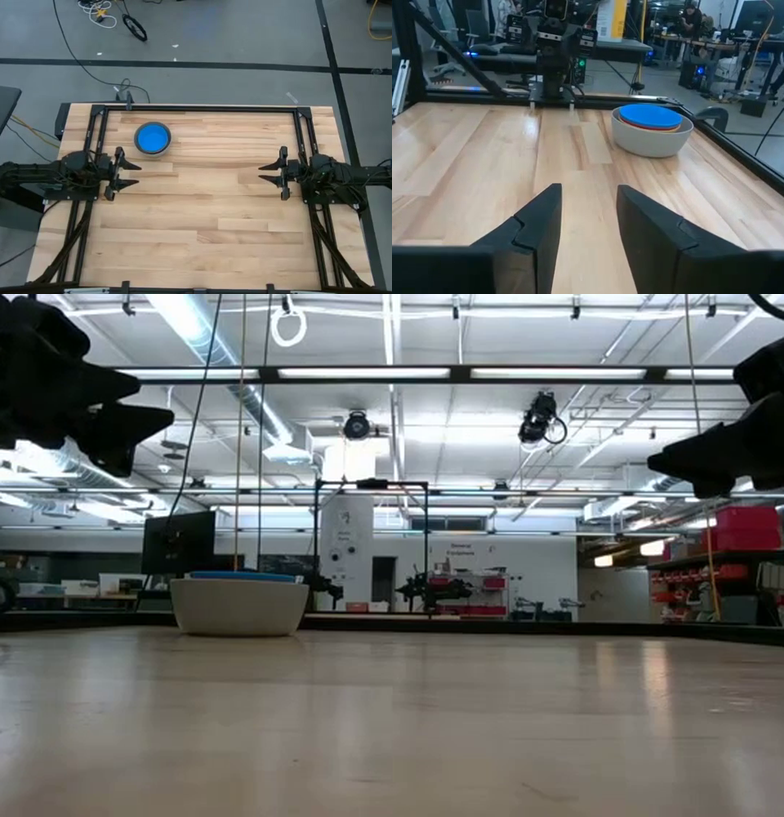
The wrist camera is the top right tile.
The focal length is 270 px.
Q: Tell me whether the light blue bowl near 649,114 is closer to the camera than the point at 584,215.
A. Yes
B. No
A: B
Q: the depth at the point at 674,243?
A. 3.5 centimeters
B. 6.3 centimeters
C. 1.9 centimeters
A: B
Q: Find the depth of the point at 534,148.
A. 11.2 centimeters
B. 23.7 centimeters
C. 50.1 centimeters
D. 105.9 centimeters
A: C
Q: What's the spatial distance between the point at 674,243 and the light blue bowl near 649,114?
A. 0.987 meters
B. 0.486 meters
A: B
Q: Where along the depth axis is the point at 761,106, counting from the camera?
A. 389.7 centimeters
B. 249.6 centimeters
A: A
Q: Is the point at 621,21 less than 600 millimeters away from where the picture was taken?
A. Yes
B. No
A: B
